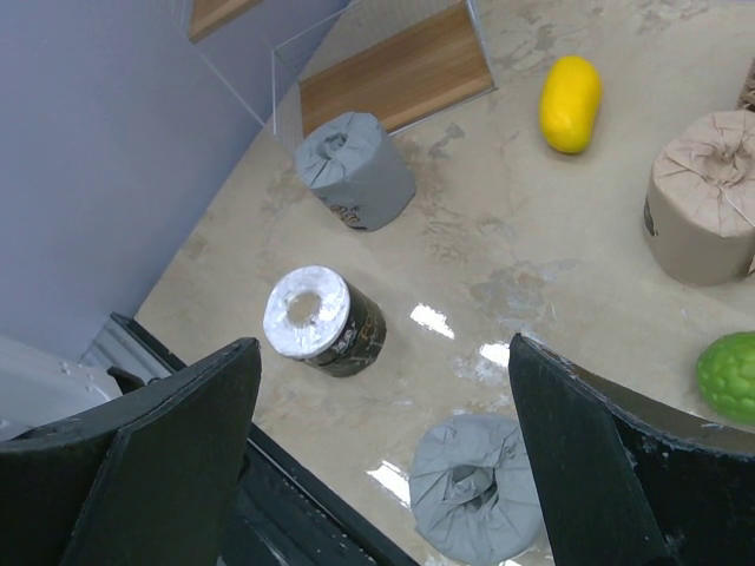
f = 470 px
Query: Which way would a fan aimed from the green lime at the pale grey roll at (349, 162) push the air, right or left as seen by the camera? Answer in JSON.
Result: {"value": "left"}
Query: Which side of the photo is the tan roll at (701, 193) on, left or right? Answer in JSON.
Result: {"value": "right"}
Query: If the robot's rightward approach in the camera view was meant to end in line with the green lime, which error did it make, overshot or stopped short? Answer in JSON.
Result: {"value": "stopped short"}
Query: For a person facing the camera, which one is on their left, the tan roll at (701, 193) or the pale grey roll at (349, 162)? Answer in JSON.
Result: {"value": "the tan roll"}
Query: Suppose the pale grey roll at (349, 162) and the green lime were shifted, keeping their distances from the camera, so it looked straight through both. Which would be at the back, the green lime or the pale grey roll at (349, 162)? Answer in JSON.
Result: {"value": "the pale grey roll"}
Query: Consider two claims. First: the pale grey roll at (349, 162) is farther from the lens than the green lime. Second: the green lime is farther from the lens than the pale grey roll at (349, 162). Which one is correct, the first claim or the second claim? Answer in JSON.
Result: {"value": "the first claim"}
